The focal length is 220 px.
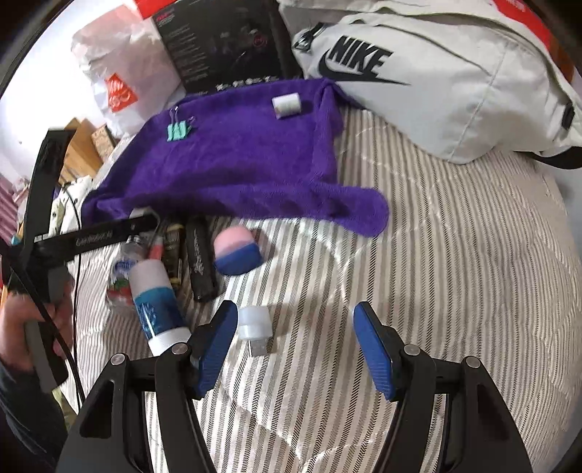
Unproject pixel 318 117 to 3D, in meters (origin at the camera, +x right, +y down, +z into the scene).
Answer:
(0.024, -0.138, 0.208)

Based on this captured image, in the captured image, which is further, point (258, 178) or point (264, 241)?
point (258, 178)

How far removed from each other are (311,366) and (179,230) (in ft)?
0.553

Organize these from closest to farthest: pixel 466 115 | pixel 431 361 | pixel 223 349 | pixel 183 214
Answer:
pixel 431 361, pixel 223 349, pixel 466 115, pixel 183 214

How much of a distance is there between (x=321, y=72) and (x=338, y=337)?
31.3 centimetres

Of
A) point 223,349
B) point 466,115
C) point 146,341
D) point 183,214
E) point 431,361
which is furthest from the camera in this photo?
point 183,214

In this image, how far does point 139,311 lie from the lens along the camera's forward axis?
13.3cm

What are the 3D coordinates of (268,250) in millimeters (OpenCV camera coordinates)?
(-22, 3, 181)

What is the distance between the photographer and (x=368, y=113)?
24.5 centimetres

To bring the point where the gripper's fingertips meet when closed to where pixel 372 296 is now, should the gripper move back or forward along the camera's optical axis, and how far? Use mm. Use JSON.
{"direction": "forward", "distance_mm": 22}

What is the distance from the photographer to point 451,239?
156mm

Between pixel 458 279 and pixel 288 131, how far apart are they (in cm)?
23.5

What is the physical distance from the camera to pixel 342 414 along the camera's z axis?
0.117 metres

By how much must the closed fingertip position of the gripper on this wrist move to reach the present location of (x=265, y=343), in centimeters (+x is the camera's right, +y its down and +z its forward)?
(-2.2, 3.1, 1.6)

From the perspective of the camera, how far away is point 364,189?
0.485ft

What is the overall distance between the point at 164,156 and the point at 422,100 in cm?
34.0

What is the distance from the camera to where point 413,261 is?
155 mm

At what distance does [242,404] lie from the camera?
0.129m

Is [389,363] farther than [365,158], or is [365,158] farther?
[365,158]

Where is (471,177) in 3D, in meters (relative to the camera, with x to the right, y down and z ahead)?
(0.191, -0.076, 0.179)

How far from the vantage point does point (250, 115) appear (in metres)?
0.274

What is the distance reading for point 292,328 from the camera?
150mm

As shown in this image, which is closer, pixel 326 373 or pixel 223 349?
pixel 223 349

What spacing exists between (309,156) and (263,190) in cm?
8.2

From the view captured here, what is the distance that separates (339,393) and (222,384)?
0.277 feet

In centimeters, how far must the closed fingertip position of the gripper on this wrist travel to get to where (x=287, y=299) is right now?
3.2

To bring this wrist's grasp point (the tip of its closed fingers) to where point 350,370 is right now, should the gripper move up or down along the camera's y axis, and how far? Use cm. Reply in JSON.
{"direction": "down", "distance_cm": 4.6}
